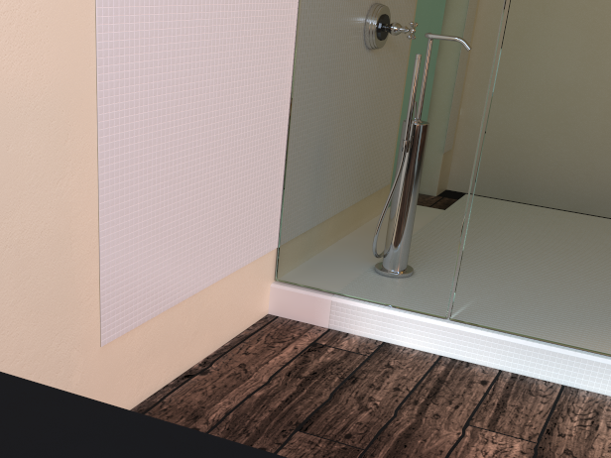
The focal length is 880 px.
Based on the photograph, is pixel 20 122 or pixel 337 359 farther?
pixel 337 359

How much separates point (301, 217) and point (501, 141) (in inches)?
30.0

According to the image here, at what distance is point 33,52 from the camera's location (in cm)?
186

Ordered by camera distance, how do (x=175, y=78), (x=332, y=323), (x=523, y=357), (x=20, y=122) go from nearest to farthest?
(x=20, y=122)
(x=175, y=78)
(x=523, y=357)
(x=332, y=323)

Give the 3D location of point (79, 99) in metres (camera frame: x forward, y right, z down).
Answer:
(2.02, -0.51, -0.29)

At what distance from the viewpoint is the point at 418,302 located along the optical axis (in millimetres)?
3062

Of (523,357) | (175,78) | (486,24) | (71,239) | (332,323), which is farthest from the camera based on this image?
(332,323)

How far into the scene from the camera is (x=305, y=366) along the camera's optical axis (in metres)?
2.89

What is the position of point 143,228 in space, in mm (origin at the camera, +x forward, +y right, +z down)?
(2363, -434, 0)

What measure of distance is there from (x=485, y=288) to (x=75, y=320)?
4.62 ft

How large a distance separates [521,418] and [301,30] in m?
1.44

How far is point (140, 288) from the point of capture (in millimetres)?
2413

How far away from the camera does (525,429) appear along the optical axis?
259 centimetres

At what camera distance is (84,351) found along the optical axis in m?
2.24

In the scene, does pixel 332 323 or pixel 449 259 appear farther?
pixel 332 323

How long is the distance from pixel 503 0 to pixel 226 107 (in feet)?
2.89

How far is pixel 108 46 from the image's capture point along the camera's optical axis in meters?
2.08

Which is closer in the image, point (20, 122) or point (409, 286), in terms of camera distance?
point (20, 122)

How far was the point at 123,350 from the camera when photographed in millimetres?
2409

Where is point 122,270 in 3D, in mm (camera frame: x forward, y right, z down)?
(2311, -481, 109)

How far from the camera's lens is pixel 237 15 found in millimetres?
2607

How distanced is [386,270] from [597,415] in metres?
0.85

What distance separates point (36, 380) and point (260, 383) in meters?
0.85
